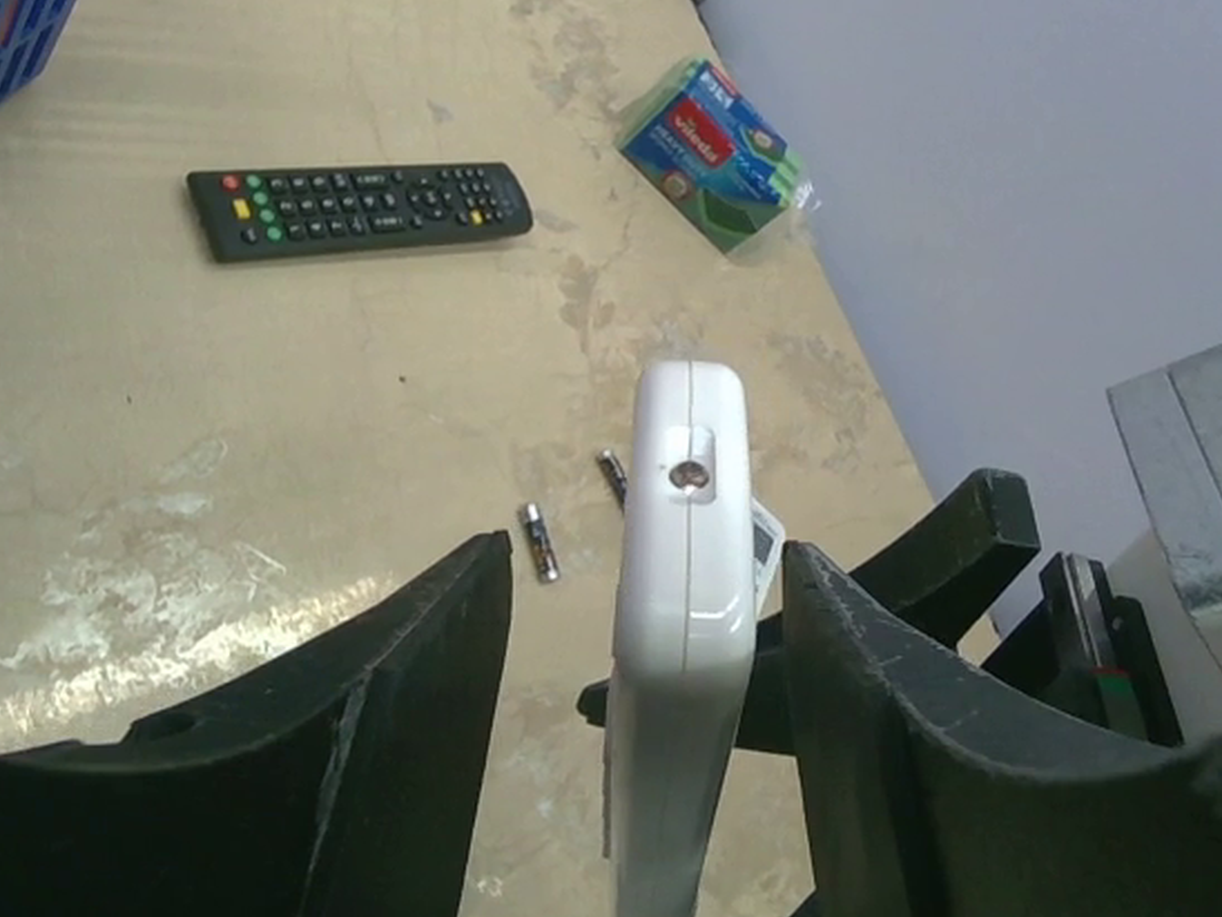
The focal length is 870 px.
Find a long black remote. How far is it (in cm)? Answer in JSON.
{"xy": [259, 215], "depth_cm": 42.1}
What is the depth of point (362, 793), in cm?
7.7
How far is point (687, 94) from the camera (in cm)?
61.0
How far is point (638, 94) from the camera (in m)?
0.700
